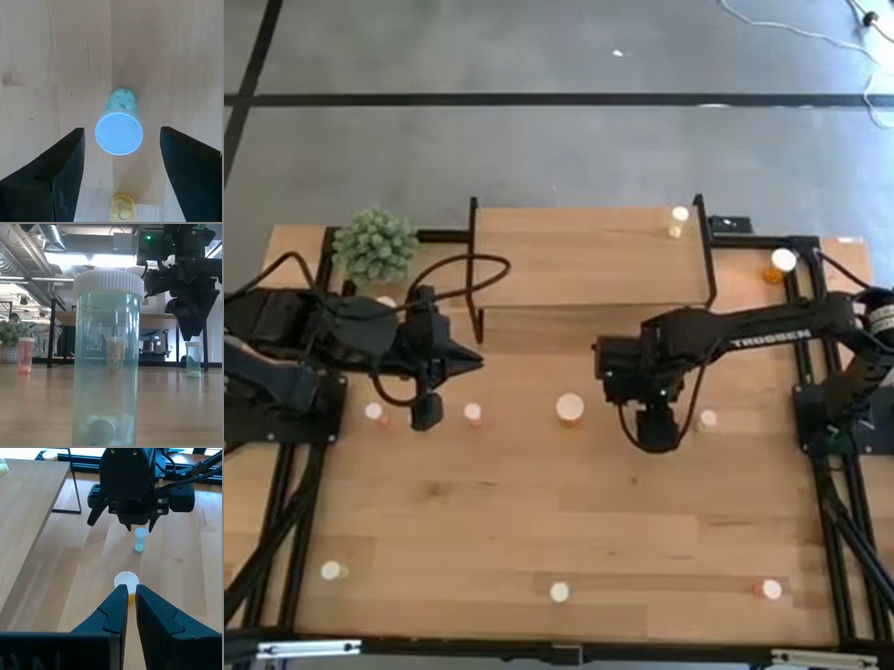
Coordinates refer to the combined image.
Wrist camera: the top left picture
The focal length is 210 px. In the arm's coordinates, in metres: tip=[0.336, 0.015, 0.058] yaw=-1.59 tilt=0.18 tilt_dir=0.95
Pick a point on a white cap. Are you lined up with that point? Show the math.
White cap: at (118, 132)
Spot straight below the gripper: (124, 134)
Error right in the image ≈ -0.003 m
Error up in the image ≈ 0.001 m
Image right, in the arm's axes = (cos(yaw), sin(yaw)) = (cos(-1.59), sin(-1.59)) = (-0.019, -1.000)
Image up, in the arm's axes = (-sin(yaw), cos(yaw)) = (1.000, -0.019)
Move = error right × image right + error up × image up = -0.003 × (-0.019, -1.000) + 0.001 × (1.000, -0.019) = (0.001, 0.003) m
New position = tip + move = (0.336, 0.015) + (0.001, 0.003) = (0.337, 0.018) m
Length of the move = √(0.001² + 0.003²) = 0.003 m
Lined up (within 0.02 m)? 0.003 < 0.02, so yes
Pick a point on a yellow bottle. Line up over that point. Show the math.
Yellow bottle: at (122, 208)
Spot straight below the gripper: (124, 134)
Error right in the image ≈ -0.002 m
Error up in the image ≈ -0.097 m
Image right, in the arm's axes = (cos(yaw), sin(yaw)) = (cos(-1.59), sin(-1.59)) = (-0.019, -1.000)
Image up, in the arm's axes = (-sin(yaw), cos(yaw)) = (1.000, -0.019)
Move = error right × image right + error up × image up = -0.002 × (-0.019, -1.000) + (-0.097) × (1.000, -0.019) = (-0.097, 0.004) m
New position = tip + move = (0.336, 0.015) + (-0.097, 0.004) = (0.239, 0.019) m
Length of the move = √((-0.097)² + 0.004²) = 0.097 m
Lined up to begin with (within 0.02 m)? 0.097 ≥ 0.02, so no
